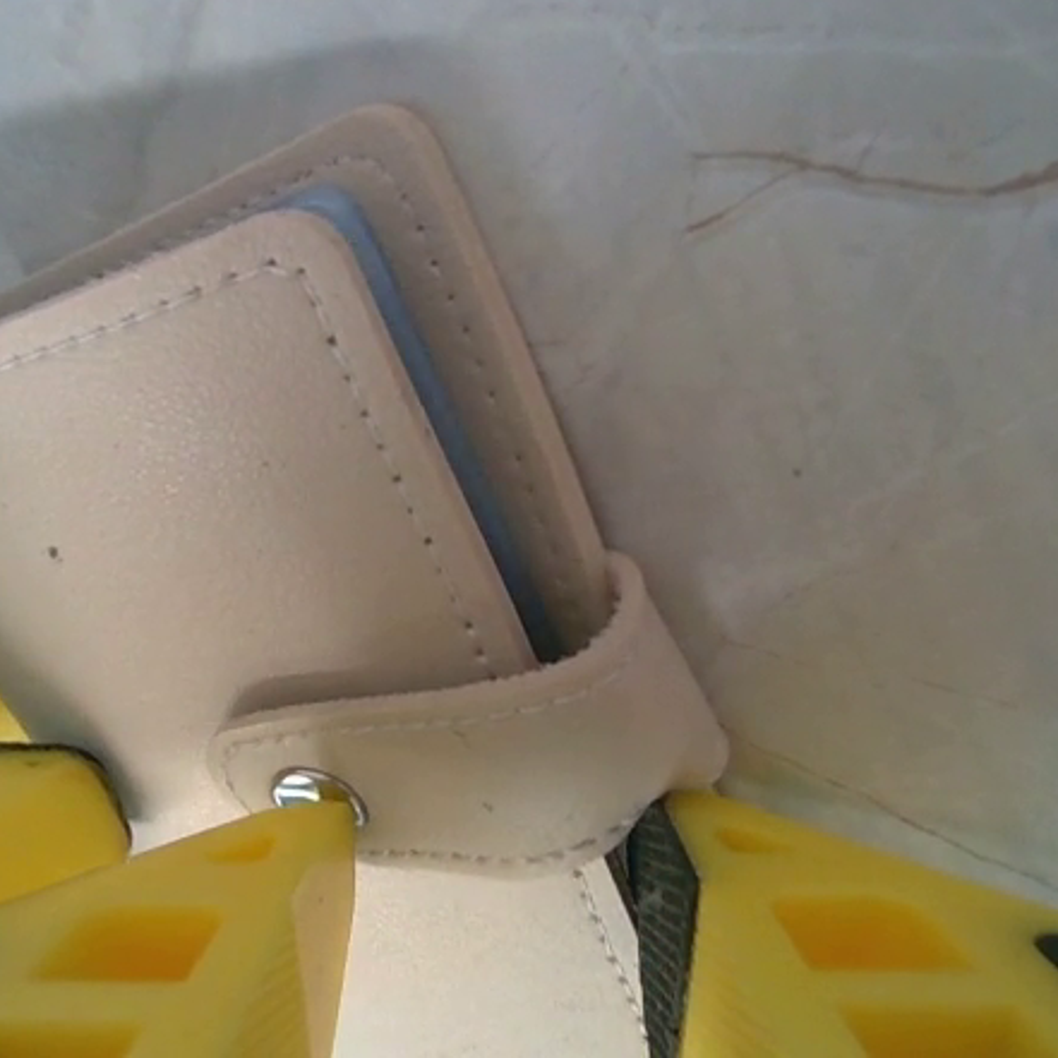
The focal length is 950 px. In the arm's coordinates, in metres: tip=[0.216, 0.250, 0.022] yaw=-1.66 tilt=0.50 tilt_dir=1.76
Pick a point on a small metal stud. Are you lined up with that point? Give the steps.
Small metal stud: at (298, 788)
Where the gripper would land: (490, 841)
Error right in the image ≈ -0.018 m
Error up in the image ≈ 0.005 m
Image right, in the arm's axes = (cos(yaw), sin(yaw)) = (cos(-1.66), sin(-1.66)) = (-0.089, -0.996)
Image up, in the arm's axes = (-sin(yaw), cos(yaw)) = (0.996, -0.089)
Move = error right × image right + error up × image up = -0.018 × (-0.089, -0.996) + 0.005 × (0.996, -0.089) = (0.007, 0.017) m
New position = tip + move = (0.216, 0.250) + (0.007, 0.017) = (0.223, 0.267) m
Distance to move = √(0.007² + 0.017²) = 0.018 m
Lined up (within 0.02 m)? 0.018 < 0.02, so yes
